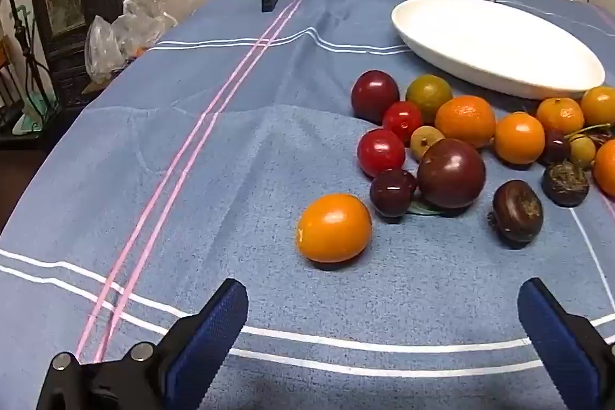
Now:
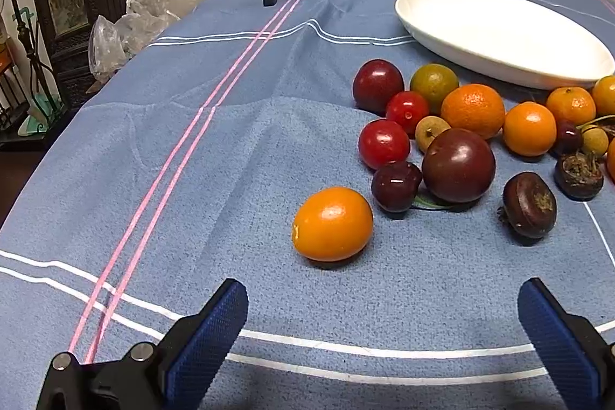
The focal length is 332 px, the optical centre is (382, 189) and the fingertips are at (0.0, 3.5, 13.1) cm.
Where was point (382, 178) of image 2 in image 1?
[380, 185]
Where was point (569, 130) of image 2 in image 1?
[557, 139]
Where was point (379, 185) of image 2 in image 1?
[377, 191]
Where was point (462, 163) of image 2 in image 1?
[454, 171]
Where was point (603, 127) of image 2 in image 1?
[591, 136]
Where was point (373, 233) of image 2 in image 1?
[372, 236]
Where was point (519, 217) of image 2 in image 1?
[508, 222]
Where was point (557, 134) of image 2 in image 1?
[545, 144]
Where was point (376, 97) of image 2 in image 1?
[373, 106]
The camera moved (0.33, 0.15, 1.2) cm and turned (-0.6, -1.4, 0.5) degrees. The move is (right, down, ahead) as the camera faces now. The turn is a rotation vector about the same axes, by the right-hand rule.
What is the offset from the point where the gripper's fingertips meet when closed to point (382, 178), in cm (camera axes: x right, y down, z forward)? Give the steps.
Same point in image 1: (380, 185)
Lens distortion: small
Without the rotation = (380, 185) rotated by (0.6, 1.4, -0.5) degrees = (388, 182)
Shift in x = 388 - 382 = 6 px, too small to triangulate
Depth ~ 16.9 cm
Right of the camera = (x - centre x) * depth / focal length = (382 - 382) * 16.9 / 332 = 0.0 cm
Down from the camera = (y - centre y) * depth / focal length = (178 - 189) * 16.9 / 332 = -0.6 cm
From the fingertips = (right, down, depth) - fingertips = (0.0, -0.6, 16.9) - (0.0, 3.5, 13.1) = (0.0, -4.1, 3.8) cm
Would the fingertips close on that exact spot? no
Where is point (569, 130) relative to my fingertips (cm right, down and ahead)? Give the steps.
Same point in image 1: (557, 139)
Lens distortion: too large to triangulate
Depth ~ 20.6 cm
Right of the camera ~ 13.3 cm
Down from the camera ~ -4.3 cm
From the fingertips = (right, down, depth) - fingertips = (13.3, -4.3, 20.6) - (0.0, 3.5, 13.1) = (13.3, -7.8, 7.5) cm
Would the fingertips close on that exact spot? no
